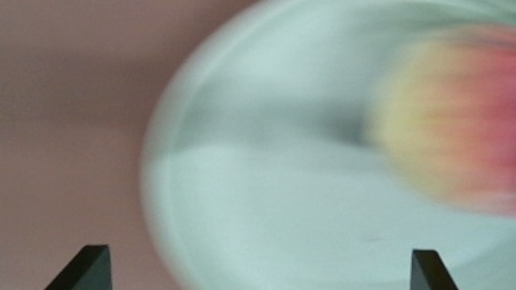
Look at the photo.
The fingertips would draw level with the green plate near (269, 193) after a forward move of 91 millimetres.
